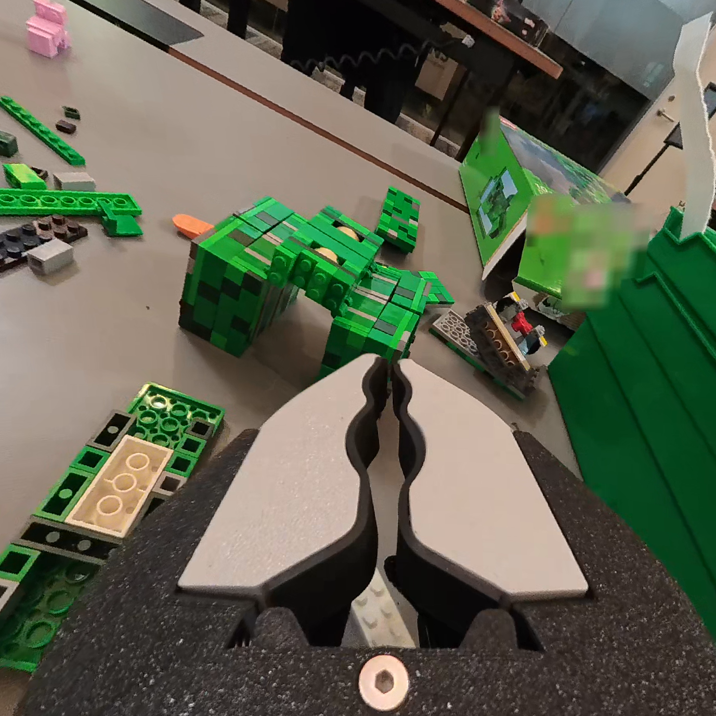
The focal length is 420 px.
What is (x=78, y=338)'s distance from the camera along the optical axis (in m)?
0.186

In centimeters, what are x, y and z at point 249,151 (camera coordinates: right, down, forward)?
(-8.7, -16.8, 37.3)

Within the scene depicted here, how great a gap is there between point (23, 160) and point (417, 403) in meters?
0.271

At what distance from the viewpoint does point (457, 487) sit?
3.05 inches

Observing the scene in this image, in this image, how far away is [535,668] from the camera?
0.046 metres

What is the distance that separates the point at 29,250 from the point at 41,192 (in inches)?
1.77

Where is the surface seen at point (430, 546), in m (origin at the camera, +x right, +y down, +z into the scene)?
(0.012, 0.032, 0.066)

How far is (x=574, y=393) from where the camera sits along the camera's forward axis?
273 millimetres

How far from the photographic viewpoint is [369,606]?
14.5 cm

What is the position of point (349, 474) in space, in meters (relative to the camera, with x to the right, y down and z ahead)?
(-0.001, 0.024, 0.082)

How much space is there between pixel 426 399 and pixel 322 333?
0.150 metres

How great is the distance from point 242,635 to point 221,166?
0.341 m

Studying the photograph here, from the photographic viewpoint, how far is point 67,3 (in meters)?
0.424

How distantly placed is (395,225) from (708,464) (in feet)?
0.859

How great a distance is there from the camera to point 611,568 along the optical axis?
0.061 meters

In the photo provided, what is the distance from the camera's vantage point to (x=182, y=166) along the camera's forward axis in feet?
1.026

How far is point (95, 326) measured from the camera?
193mm
